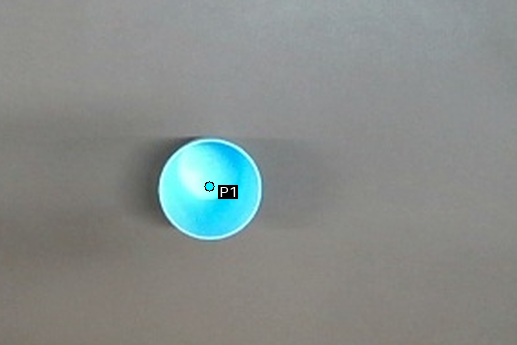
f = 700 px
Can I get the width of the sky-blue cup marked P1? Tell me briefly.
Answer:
3.3 in wide.
